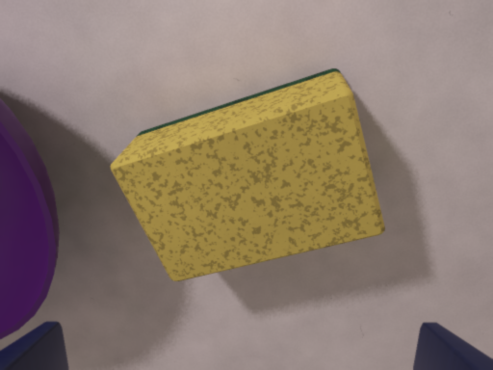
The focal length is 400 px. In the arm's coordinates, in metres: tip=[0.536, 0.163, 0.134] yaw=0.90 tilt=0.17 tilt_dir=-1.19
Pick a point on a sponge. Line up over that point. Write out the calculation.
Sponge: at (253, 178)
Going straight down, the gripper lands at: (257, 202)
Offset right in the picture ~ -0.002 m
Offset up in the picture ~ 0.011 m
Picture right, in the arm's axes = (cos(yaw), sin(yaw)) = (cos(0.90), sin(0.90)) = (0.622, 0.783)
Picture up, in the arm's axes = (-sin(yaw), cos(yaw)) = (-0.783, 0.622)
Move = offset right * picture right + offset up * picture up = -0.002 * (0.622, 0.783) + 0.011 * (-0.783, 0.622) = (-0.010, 0.005) m
Target = tip + move = (0.536, 0.163) + (-0.010, 0.005) = (0.526, 0.168) m
Distance to move = sqrt((-0.010)**2 + 0.005**2) = 0.011 m
Already lined up (within 0.02 m)? 0.011 < 0.02, so yes
